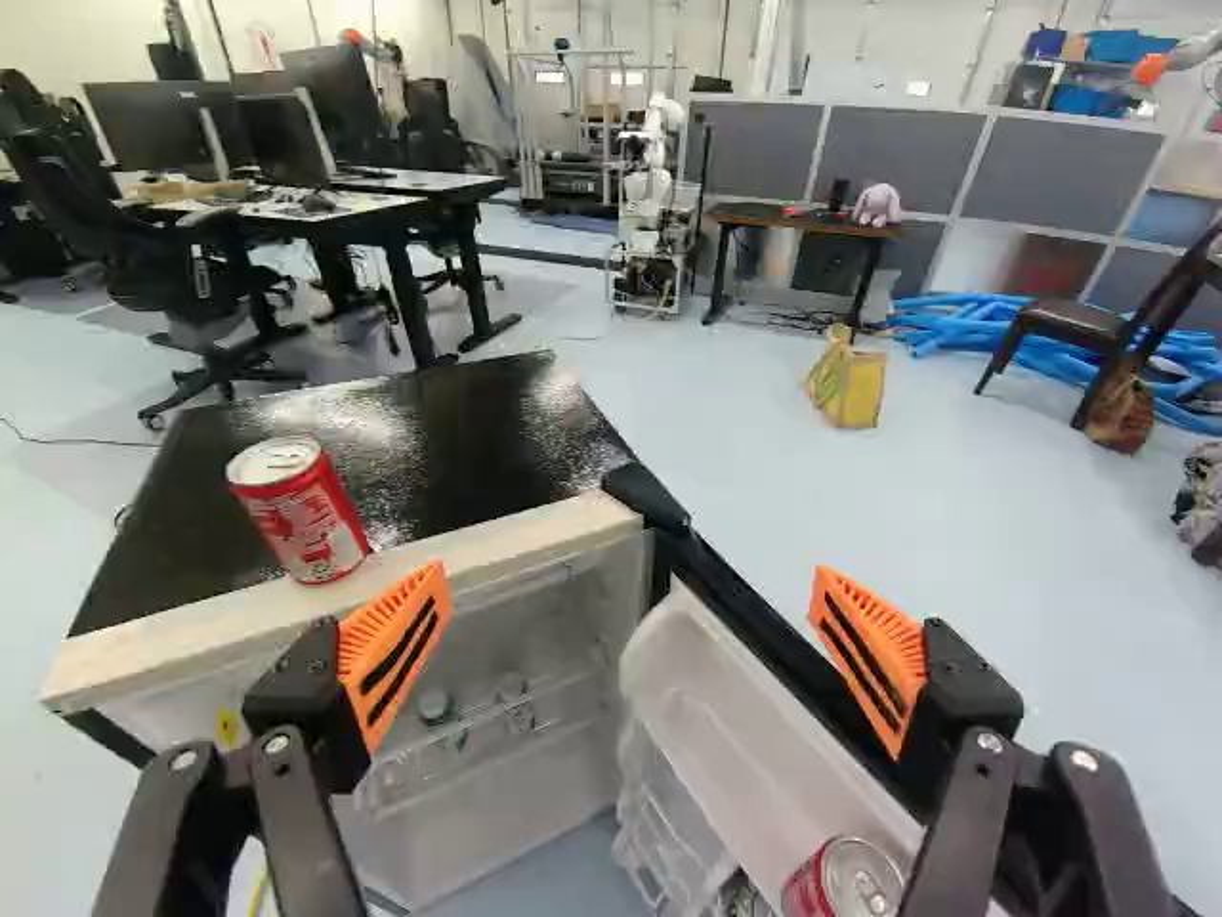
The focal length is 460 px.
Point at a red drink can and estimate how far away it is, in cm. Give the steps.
Location: (302, 512)
Edge pixels: (260, 443), (347, 574)
Size in the image = √((347 - 260)² + (574 - 443)²) = 157 px
Actual size ≈ 11.0 cm
Distance from the camera = focal length × actual size / size in the image = 460 × 11.0 / 157 = 32.2 cm
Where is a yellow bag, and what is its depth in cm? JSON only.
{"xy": [850, 388], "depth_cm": 197.1}
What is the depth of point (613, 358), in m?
2.581
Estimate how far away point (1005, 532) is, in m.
1.574
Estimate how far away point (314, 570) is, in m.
0.335
